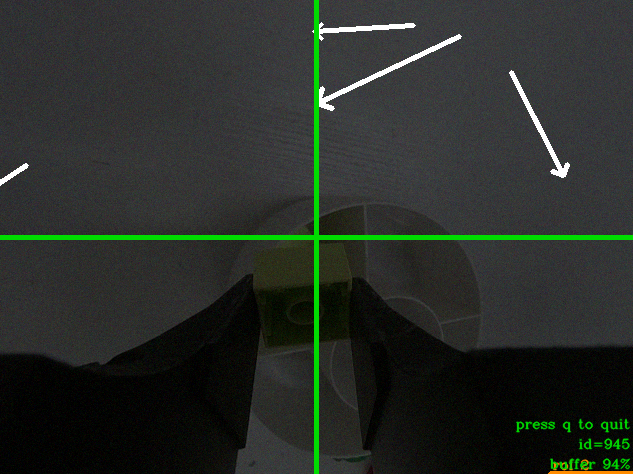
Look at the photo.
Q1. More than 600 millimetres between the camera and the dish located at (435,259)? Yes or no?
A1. No

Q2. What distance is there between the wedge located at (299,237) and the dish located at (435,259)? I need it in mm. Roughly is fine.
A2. 88 millimetres

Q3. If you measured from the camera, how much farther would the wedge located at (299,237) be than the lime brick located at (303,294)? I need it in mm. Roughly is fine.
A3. 75 millimetres

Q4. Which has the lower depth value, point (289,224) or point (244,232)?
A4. Point (289,224)

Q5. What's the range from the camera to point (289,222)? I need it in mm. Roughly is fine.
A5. 218 millimetres

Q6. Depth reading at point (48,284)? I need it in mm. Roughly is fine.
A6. 247 millimetres

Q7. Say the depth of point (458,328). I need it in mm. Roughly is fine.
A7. 237 millimetres

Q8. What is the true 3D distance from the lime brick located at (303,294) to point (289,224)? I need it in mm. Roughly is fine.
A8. 81 millimetres

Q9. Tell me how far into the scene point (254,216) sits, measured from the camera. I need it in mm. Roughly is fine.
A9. 278 millimetres

